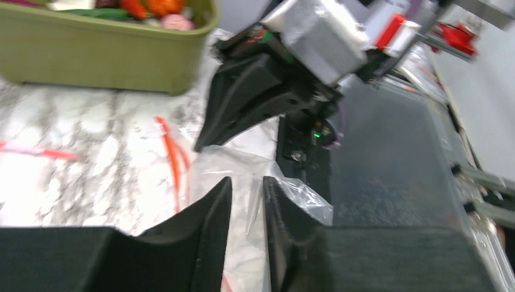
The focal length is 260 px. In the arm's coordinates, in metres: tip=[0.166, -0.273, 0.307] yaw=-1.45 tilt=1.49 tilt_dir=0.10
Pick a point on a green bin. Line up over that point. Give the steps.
Green bin: pixel (65, 48)
Going straight down, the gripper lands at: (189, 274)
Gap right in the image ≈ -0.229 m
Gap up in the image ≈ 0.266 m
Image right, in the arm's axes = (cos(yaw), sin(yaw)) = (cos(-1.45), sin(-1.45)) = (0.121, -0.993)
Image up, in the arm's axes = (-sin(yaw), cos(yaw)) = (0.993, 0.121)
Move = gap right × image right + gap up × image up = -0.229 × (0.121, -0.993) + 0.266 × (0.993, 0.121) = (0.236, 0.260) m
New position = tip + move = (0.166, -0.273) + (0.236, 0.260) = (0.402, -0.013) m
Distance to move = √(0.236² + 0.260²) = 0.351 m
Already lined up (within 0.02 m)? 0.351 ≥ 0.02, so no
